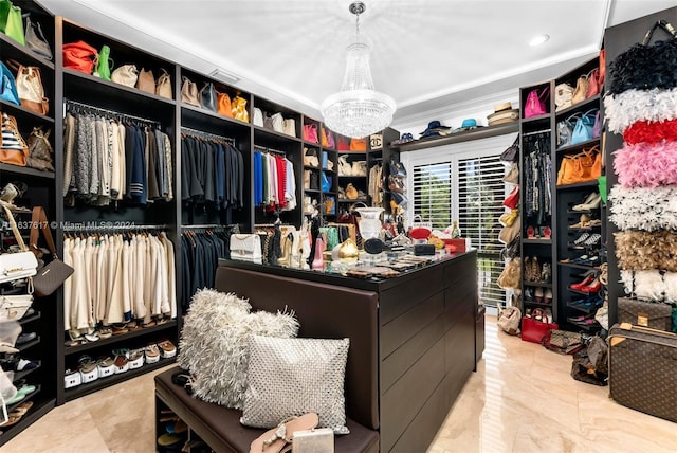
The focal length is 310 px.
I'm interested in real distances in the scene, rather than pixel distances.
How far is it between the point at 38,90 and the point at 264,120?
2.11m

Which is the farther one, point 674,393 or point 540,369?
point 540,369

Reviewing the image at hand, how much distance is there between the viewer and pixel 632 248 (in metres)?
2.10

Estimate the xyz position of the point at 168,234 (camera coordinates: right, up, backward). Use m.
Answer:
(-1.58, -0.07, -2.91)

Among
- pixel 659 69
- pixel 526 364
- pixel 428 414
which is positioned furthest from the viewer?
pixel 526 364

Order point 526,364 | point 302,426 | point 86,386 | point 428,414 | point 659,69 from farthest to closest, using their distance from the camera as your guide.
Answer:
point 526,364
point 86,386
point 659,69
point 428,414
point 302,426

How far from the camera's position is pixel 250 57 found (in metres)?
3.33

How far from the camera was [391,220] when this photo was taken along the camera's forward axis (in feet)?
9.44

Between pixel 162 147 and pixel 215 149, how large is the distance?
0.55 metres

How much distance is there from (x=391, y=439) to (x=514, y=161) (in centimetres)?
335

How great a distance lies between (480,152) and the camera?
4.25 meters

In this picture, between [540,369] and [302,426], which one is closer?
[302,426]

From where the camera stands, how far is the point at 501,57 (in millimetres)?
3314

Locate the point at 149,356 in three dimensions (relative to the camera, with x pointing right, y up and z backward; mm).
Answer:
(-1642, -1127, -2713)

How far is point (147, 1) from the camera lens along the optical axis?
2439 millimetres

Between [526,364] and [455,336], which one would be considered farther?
[526,364]

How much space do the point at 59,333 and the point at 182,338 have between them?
1273 millimetres

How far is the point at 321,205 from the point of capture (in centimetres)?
457

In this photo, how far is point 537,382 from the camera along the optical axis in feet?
7.99

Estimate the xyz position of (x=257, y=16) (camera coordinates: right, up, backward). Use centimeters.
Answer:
(-69, 179, -266)

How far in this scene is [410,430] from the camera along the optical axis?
1.45 meters

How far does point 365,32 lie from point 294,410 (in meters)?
3.06

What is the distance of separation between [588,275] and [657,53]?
2.03 m
